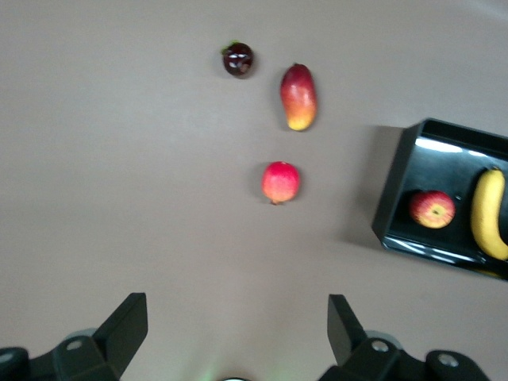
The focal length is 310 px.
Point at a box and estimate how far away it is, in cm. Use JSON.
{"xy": [443, 156], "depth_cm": 61.9}
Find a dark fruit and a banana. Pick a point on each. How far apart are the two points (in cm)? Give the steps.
Dark fruit: at (236, 55), depth ≈ 57.1 cm
Banana: at (487, 198), depth ≈ 58.6 cm
Offset across the image ≈ 54.9 cm
Depth offset = 58.6 - 57.1 = 1.5 cm
Straight-line distance = √(offset across the image² + depth offset²) = √(54.9² + 1.5²) = 54.9 cm
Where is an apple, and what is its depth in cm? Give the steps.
Location: (431, 206)
Edge pixels: (432, 190), (432, 228)
Size in pixels = 228 - 190 = 38 px
Physical size ≈ 7.1 cm
Distance from the camera = focal length × physical size / size in pixels = 310 × 7.1 / 38 = 57.9 cm
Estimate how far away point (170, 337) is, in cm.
73.2
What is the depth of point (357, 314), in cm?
68.7
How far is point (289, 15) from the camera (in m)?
0.600
